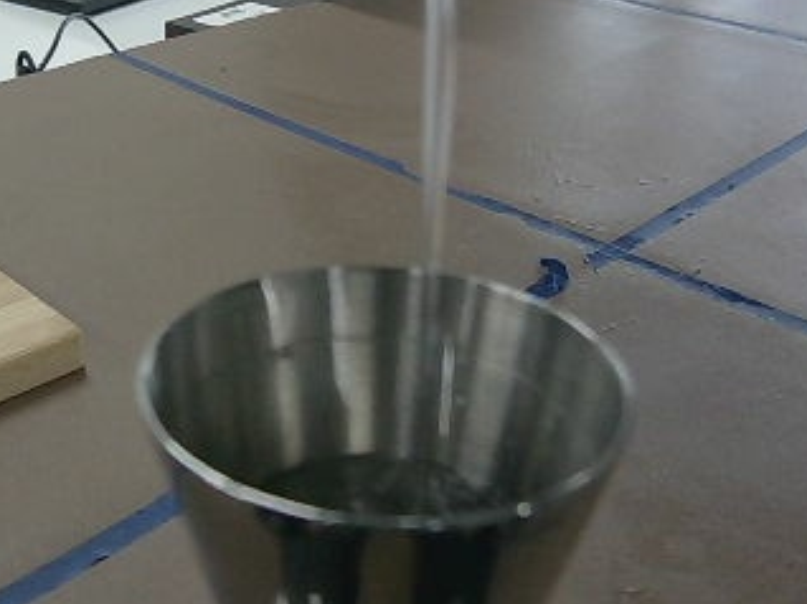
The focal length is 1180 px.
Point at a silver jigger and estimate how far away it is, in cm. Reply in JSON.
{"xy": [389, 478], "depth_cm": 17.8}
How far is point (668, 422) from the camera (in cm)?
43.3
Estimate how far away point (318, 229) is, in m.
0.577
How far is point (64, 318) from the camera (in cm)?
46.6
